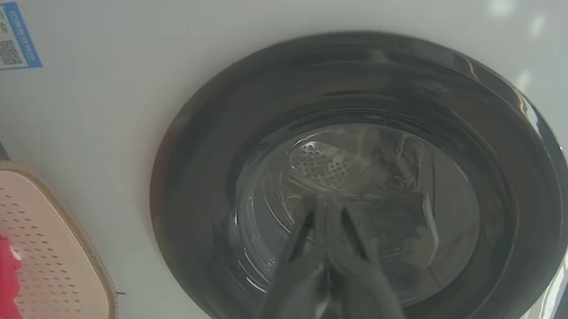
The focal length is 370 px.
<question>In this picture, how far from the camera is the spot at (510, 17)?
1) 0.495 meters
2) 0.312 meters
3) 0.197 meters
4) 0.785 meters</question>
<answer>2) 0.312 meters</answer>
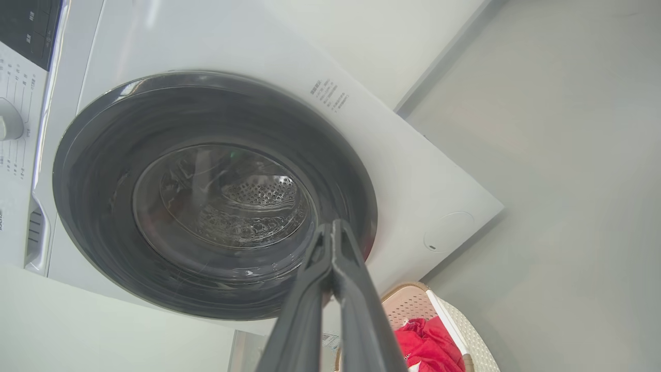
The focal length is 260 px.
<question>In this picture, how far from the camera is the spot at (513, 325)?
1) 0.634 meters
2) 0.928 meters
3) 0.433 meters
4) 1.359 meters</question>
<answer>3) 0.433 meters</answer>
